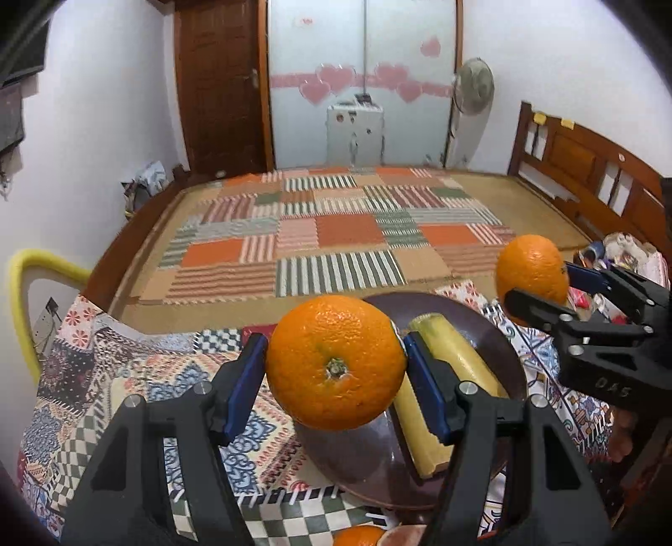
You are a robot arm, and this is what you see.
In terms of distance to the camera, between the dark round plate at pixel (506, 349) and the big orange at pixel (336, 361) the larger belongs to the dark round plate.
